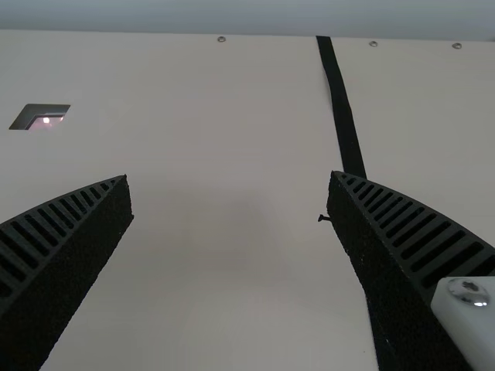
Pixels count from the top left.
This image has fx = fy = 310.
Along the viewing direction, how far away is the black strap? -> approx. 35.1 cm
